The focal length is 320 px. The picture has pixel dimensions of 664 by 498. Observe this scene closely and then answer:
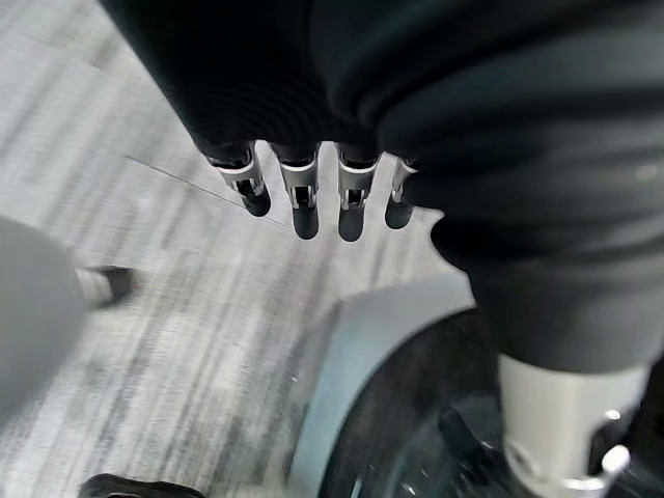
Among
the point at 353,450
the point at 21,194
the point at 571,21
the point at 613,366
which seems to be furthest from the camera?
the point at 21,194

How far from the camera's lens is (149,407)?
49.5 cm

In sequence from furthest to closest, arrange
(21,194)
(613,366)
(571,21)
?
(21,194) > (613,366) > (571,21)

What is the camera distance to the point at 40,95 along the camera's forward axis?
1.588 feet

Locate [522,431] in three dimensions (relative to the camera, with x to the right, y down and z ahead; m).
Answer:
(0.045, 0.040, 0.080)

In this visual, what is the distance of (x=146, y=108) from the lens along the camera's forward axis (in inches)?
21.14

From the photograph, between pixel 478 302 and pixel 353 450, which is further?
pixel 353 450

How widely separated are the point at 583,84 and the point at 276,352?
57.5cm

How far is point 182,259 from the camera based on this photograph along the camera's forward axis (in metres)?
0.533

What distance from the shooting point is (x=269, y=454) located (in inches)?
21.62

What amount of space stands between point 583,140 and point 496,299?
0.107ft

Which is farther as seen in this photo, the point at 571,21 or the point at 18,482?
the point at 18,482

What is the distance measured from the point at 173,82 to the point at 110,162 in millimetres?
556

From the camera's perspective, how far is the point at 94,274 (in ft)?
1.595

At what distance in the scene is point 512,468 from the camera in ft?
0.286

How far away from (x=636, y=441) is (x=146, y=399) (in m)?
0.564

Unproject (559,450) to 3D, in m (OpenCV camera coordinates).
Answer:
(0.051, 0.043, 0.076)

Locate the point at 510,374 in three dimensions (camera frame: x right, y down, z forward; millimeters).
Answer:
(40, 25, 76)

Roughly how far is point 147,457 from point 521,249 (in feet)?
1.982

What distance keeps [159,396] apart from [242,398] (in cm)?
12.4

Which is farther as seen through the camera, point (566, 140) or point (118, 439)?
point (118, 439)

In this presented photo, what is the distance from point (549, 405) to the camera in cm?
7.2

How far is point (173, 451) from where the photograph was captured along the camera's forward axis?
0.500 meters
